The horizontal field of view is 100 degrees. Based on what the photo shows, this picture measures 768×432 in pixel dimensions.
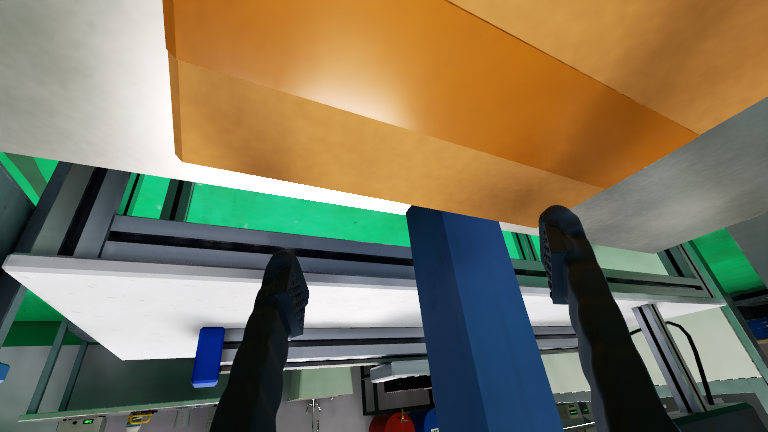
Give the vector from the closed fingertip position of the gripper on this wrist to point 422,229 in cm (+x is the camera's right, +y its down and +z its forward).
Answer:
(2.2, -0.7, 15.2)

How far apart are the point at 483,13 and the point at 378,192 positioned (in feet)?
0.279

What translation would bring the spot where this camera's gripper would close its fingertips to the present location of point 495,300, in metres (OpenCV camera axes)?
(0.080, 0.052, 0.107)

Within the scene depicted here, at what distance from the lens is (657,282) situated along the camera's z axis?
85.8 centimetres

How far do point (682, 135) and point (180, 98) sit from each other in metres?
0.193

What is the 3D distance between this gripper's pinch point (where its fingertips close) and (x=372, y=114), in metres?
0.087

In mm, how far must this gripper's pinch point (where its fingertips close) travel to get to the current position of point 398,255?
362

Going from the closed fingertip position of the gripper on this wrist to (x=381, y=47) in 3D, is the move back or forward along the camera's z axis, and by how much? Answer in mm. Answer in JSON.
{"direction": "back", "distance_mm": 84}

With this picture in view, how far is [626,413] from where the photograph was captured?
6.7 centimetres

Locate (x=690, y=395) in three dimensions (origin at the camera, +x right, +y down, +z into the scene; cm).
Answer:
(66.5, 38.9, 70.3)

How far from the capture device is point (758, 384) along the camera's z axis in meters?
1.792

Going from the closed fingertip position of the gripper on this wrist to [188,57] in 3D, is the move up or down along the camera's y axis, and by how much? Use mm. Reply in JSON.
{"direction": "up", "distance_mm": 64}

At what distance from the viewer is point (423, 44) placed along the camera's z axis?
0.091m

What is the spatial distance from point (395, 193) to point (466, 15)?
3.29 inches

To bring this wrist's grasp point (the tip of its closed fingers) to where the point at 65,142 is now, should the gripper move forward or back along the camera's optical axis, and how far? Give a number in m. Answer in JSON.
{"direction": "forward", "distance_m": 0.061}

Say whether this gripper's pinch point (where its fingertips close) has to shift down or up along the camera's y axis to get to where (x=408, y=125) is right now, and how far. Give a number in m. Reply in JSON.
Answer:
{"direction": "up", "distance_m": 0.054}

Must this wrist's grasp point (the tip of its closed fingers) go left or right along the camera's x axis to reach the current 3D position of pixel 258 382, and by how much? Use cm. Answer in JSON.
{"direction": "left", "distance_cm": 5.6}

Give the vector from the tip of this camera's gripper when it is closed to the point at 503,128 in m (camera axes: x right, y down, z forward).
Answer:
(0.029, -0.054, -0.051)

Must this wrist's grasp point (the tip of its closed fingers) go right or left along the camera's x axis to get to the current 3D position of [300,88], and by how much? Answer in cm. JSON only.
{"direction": "left", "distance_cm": 4.2}

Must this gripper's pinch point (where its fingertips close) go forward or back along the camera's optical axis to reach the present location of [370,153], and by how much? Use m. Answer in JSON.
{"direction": "back", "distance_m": 0.046}
